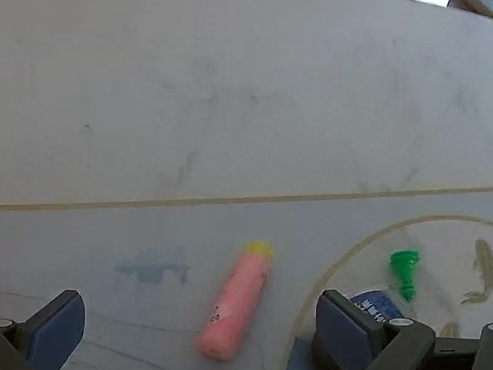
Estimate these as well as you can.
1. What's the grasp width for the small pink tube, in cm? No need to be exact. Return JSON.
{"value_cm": 2}
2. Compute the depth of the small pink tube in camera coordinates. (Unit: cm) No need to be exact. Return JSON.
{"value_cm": 19}
